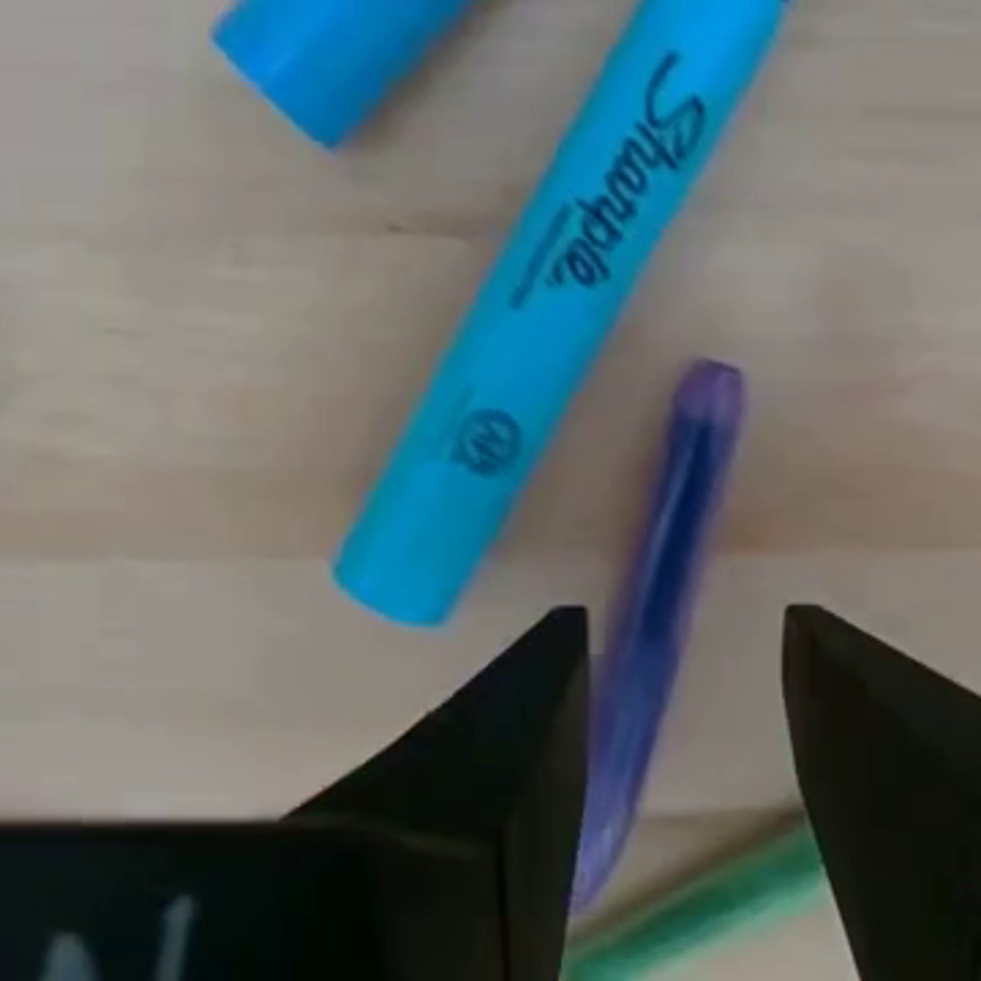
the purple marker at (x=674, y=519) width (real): 11 mm
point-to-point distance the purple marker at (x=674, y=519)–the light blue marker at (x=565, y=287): 40 mm
